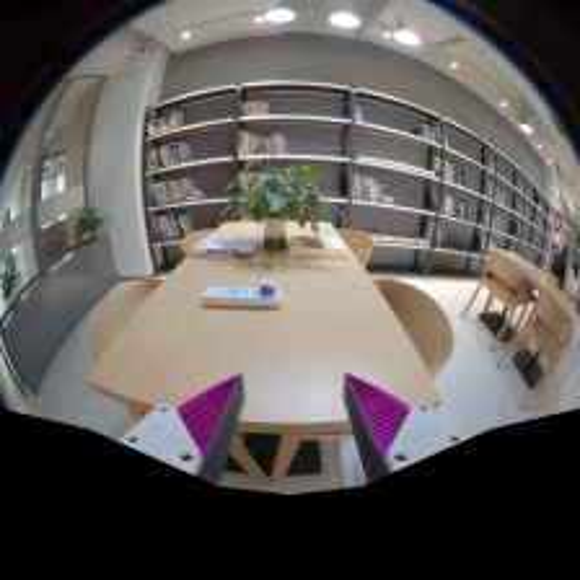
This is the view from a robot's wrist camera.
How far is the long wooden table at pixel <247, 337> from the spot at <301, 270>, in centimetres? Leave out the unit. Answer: 35.3
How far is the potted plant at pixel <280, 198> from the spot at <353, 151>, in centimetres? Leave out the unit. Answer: 155.8
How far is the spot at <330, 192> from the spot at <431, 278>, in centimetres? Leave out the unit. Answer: 160.0
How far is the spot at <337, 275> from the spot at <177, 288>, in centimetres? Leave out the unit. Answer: 49.9
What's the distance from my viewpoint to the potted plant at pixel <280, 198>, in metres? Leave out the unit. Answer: 0.735
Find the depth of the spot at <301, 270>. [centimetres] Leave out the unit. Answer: 73.8
